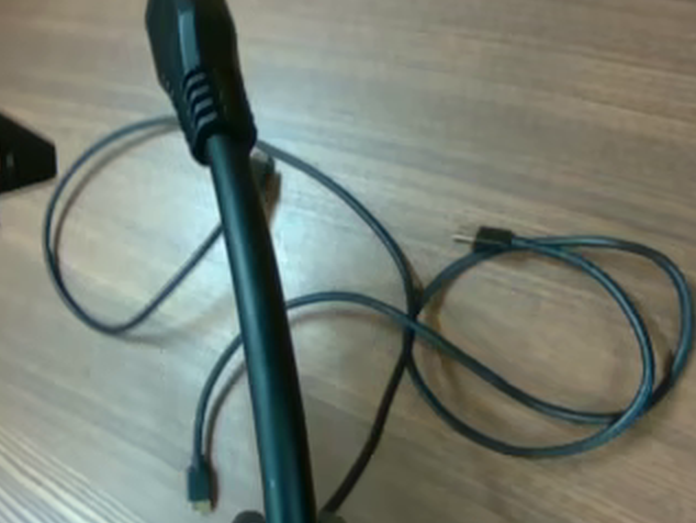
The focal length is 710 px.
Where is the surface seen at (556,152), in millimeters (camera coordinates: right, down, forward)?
(118, -62, 420)

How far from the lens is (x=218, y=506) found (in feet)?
1.41

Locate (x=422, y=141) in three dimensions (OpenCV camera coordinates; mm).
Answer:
(45, -74, 451)

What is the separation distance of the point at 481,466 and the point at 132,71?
0.39m

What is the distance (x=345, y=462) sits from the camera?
41.0cm

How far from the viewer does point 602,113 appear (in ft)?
1.37

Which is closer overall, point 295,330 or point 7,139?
point 7,139

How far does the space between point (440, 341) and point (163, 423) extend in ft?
0.62

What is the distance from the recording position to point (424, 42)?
0.47m

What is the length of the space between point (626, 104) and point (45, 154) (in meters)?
0.32

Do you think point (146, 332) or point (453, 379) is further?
point (146, 332)

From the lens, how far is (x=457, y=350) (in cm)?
40.2

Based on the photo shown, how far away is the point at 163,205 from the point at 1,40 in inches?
10.27

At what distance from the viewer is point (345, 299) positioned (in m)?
0.43

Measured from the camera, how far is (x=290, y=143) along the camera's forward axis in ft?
1.58

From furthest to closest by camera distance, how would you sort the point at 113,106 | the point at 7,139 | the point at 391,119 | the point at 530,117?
the point at 113,106, the point at 391,119, the point at 530,117, the point at 7,139

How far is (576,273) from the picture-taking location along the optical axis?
1.307ft

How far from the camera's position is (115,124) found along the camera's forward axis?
21.32 inches

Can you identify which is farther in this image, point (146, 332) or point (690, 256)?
point (146, 332)

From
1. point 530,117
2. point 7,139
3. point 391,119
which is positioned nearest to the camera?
point 7,139

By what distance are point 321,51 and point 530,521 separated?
1.066 ft

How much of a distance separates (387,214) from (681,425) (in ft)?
0.65

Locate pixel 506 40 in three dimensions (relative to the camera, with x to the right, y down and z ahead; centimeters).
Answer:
(9.6, -13.5, 45.0)
